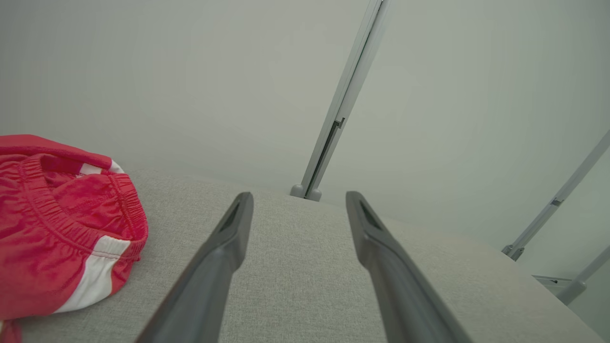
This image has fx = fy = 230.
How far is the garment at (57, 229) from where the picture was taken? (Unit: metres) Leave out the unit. 0.178
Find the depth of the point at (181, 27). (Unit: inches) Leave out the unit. 22.5
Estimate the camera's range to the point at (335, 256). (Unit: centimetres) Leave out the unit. 33.7
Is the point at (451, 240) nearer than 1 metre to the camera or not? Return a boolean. True
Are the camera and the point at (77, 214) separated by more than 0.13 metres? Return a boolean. True
